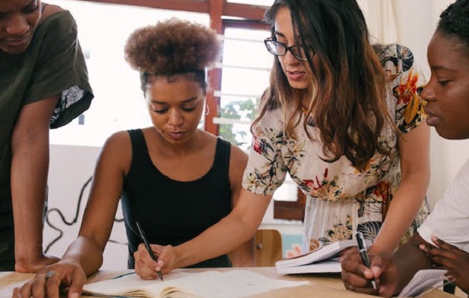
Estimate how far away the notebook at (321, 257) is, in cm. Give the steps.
Endpoints: (276, 271), (356, 244)
Actual size ~ 17.4 cm
Size in the image = sqrt((356 - 276)**2 + (271 - 244)**2) = 84 px
Focal length ~ 560 px
Depth = focal length * actual size / size in the image = 560 * 17.4 / 84 = 116.0 cm
